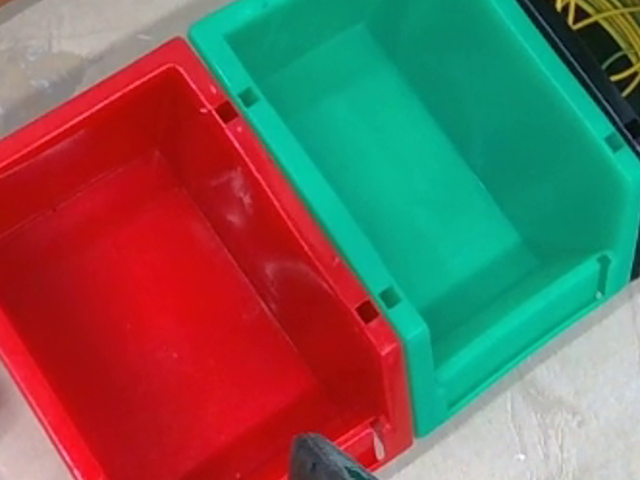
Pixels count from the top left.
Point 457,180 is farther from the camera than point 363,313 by 4.1 in.
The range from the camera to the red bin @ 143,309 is 14.0 in.
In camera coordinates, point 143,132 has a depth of 13.6 in.
